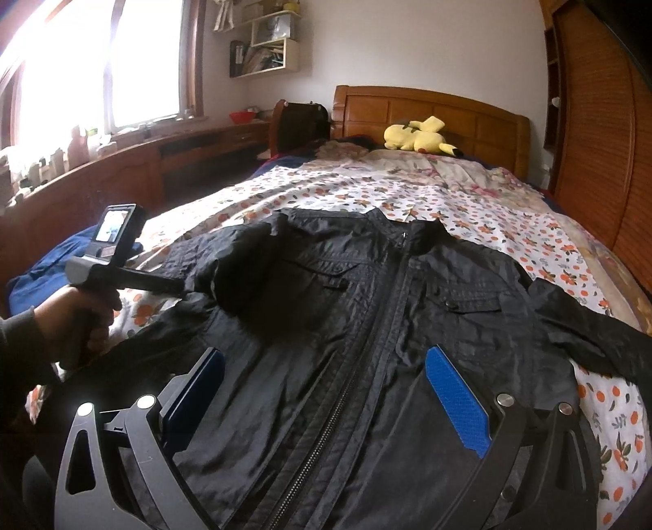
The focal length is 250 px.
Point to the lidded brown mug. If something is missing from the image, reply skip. skip
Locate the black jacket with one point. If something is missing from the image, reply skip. column 367, row 306
